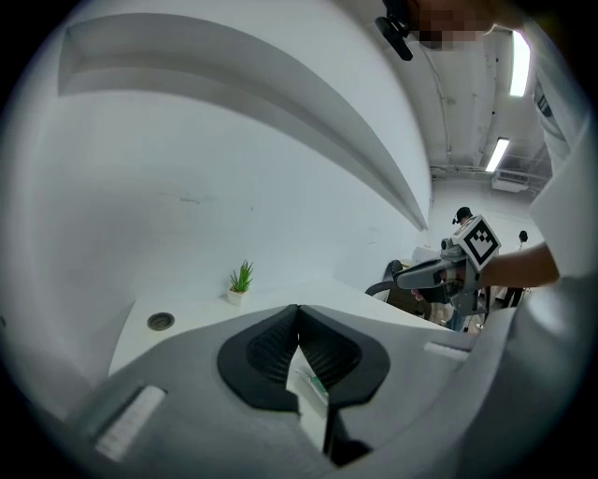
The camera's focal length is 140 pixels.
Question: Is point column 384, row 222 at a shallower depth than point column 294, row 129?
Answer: Nope.

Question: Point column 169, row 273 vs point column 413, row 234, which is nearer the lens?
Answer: Point column 169, row 273.

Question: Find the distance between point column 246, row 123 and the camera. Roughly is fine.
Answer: 14in.

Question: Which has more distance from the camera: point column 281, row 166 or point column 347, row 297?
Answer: Point column 347, row 297.

